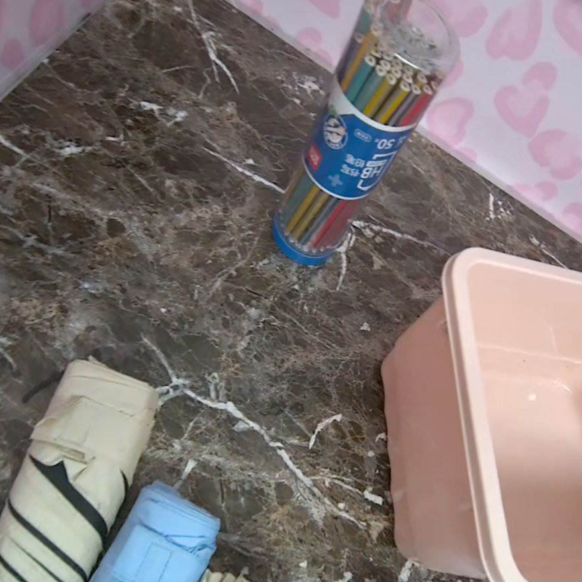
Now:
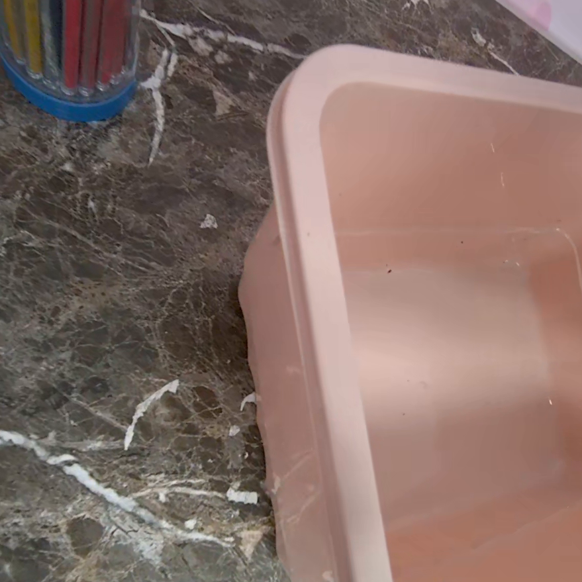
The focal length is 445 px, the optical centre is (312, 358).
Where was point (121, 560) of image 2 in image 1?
[301, 516]
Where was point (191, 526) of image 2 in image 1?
[341, 507]
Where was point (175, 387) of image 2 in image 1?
[339, 418]
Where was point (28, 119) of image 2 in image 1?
[280, 261]
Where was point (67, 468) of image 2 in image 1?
[278, 450]
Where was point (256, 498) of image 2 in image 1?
[381, 501]
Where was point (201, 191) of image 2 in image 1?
[362, 309]
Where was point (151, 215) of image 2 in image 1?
[335, 318]
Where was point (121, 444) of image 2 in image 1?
[307, 444]
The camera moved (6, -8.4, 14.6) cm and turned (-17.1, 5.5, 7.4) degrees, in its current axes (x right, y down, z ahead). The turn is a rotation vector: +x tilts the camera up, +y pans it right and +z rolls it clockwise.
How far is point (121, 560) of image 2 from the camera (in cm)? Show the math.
Same point in image 1: (301, 516)
Lens distortion: small, but non-square pixels can throw off triangulation
Depth ≈ 22.4 cm
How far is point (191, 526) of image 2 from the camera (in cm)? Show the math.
Same point in image 1: (341, 507)
Lens distortion: small, but non-square pixels can throw off triangulation
Depth ≈ 23.8 cm
